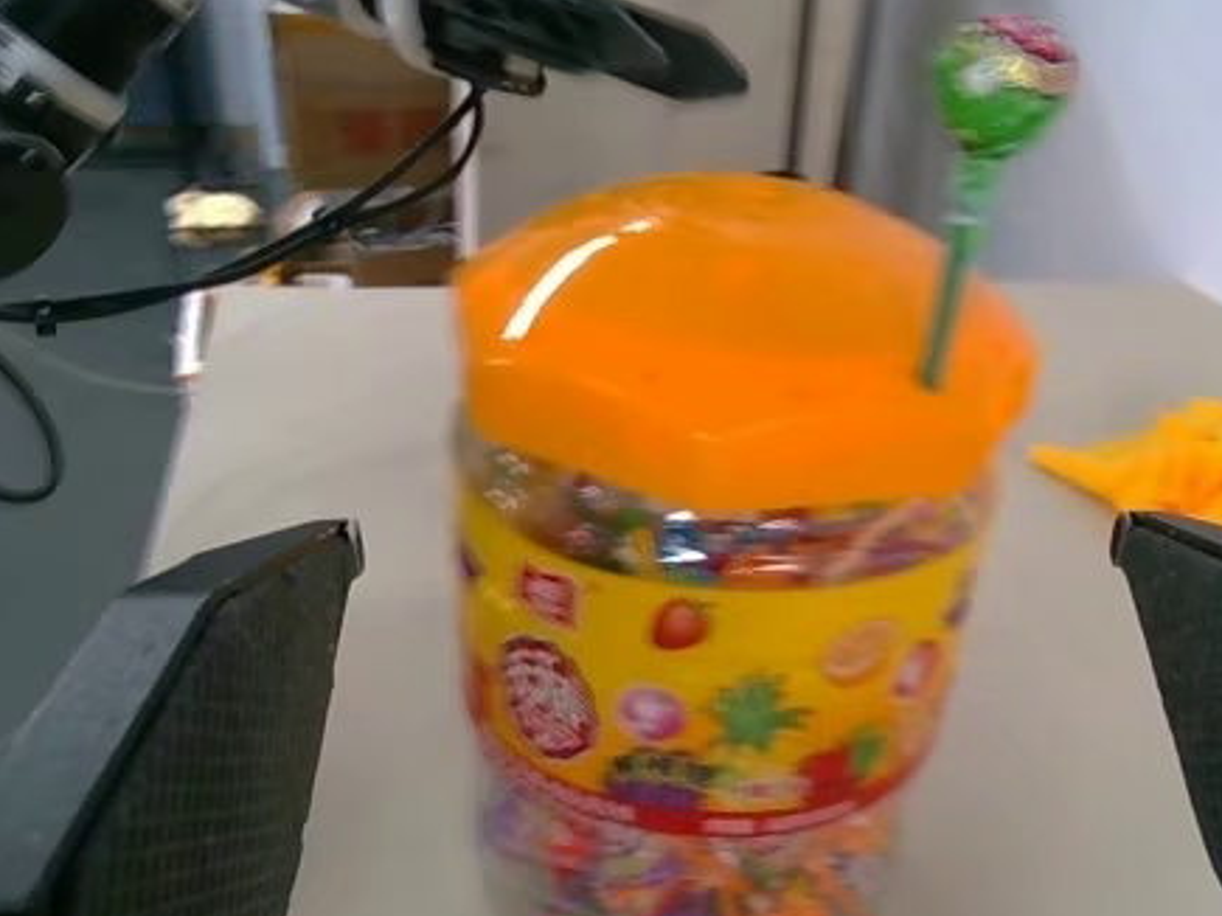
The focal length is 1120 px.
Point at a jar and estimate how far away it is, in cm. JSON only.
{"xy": [723, 512], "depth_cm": 23.1}
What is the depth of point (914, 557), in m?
0.25
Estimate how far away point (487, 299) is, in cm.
25.6
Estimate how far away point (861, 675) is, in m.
0.26
